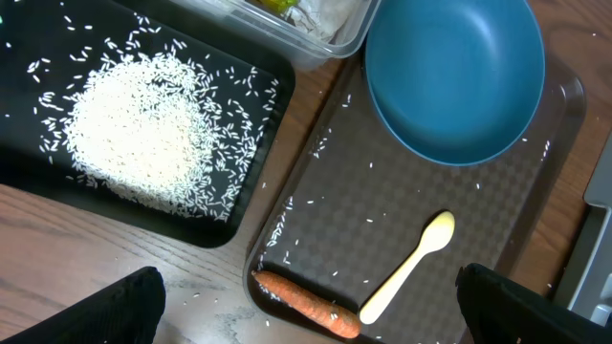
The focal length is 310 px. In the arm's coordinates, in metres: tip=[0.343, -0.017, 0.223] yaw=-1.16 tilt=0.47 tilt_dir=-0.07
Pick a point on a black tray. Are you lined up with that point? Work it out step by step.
Black tray: pixel (34, 32)
Spot straight below the gripper: (254, 195)
Error right in the image ≈ -0.193 m
Error up in the image ≈ 0.148 m
Image right, in the arm's axes = (cos(yaw), sin(yaw)) = (cos(-1.16), sin(-1.16)) = (0.399, -0.917)
Image up, in the arm's axes = (-sin(yaw), cos(yaw)) = (0.917, 0.399)
Move = error right · image right + error up · image up = -0.193 · (0.399, -0.917) + 0.148 · (0.917, 0.399) = (0.059, 0.236) m
Goal = tip + move = (0.343, -0.017) + (0.059, 0.236) = (0.402, 0.219) m
Length of the move = √(0.059² + 0.236²) = 0.243 m
Lined up (within 0.02 m)? 0.243 ≥ 0.02, so no
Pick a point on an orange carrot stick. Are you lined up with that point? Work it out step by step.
Orange carrot stick: pixel (326, 313)
Spot straight below the gripper: (254, 195)
Error right in the image ≈ 0.072 m
Error up in the image ≈ -0.123 m
Image right, in the arm's axes = (cos(yaw), sin(yaw)) = (cos(-1.16), sin(-1.16)) = (0.399, -0.917)
Image up, in the arm's axes = (-sin(yaw), cos(yaw)) = (0.917, 0.399)
Move = error right · image right + error up · image up = 0.072 · (0.399, -0.917) + (-0.123) · (0.917, 0.399) = (-0.084, -0.115) m
Goal = tip + move = (0.343, -0.017) + (-0.084, -0.115) = (0.259, -0.132) m
Length of the move = √((-0.084)² + (-0.115)²) = 0.142 m
Lined up (within 0.02 m)? 0.142 ≥ 0.02, so no
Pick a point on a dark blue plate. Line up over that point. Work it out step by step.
Dark blue plate: pixel (455, 49)
Spot straight below the gripper: (254, 195)
Error right in the image ≈ 0.226 m
Error up in the image ≈ 0.166 m
Image right, in the arm's axes = (cos(yaw), sin(yaw)) = (cos(-1.16), sin(-1.16)) = (0.399, -0.917)
Image up, in the arm's axes = (-sin(yaw), cos(yaw)) = (0.917, 0.399)
Move = error right · image right + error up · image up = 0.226 · (0.399, -0.917) + 0.166 · (0.917, 0.399) = (0.242, -0.141) m
Goal = tip + move = (0.343, -0.017) + (0.242, -0.141) = (0.585, -0.158) m
Length of the move = √(0.242² + (-0.141)²) = 0.280 m
Already lined up (within 0.02 m)? 0.280 ≥ 0.02, so no
